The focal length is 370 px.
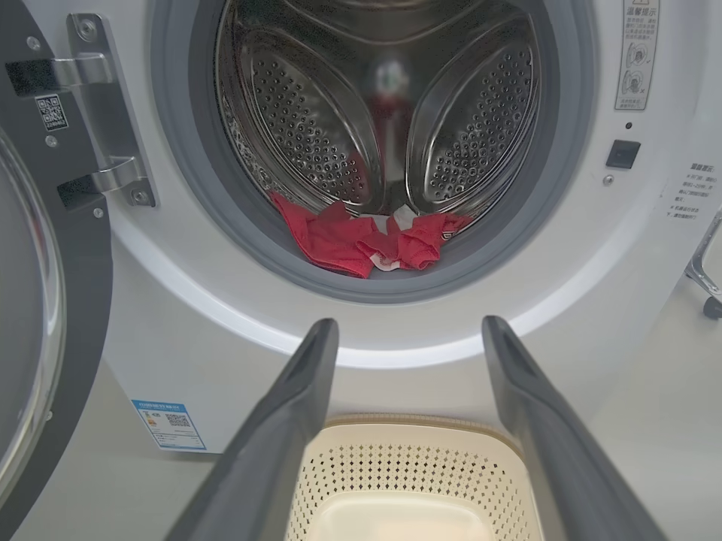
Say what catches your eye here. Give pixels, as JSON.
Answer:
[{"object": "washing machine door", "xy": [85, 316]}]

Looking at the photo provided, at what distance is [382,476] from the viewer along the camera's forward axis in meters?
0.454

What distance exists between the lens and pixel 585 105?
0.784ft

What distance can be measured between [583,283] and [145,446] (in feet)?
1.915

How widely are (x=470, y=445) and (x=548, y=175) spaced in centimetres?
31.5

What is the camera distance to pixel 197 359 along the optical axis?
40.0 centimetres

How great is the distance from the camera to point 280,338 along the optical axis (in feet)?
1.228

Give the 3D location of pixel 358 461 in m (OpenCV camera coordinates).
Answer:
(-0.003, 0.235, 0.443)

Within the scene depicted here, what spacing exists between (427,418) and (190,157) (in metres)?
0.355

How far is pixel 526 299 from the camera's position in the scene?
31.7cm

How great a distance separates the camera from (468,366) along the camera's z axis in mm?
379

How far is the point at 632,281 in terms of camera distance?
0.973 feet

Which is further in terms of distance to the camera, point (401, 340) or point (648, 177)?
point (401, 340)

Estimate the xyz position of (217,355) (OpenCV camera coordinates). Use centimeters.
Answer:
(-14.6, 8.8, 39.4)

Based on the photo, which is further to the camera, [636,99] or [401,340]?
[401,340]

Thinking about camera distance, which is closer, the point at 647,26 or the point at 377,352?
the point at 647,26

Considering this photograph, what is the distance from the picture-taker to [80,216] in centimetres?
26.4

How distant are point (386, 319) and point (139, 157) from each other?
24.0 cm
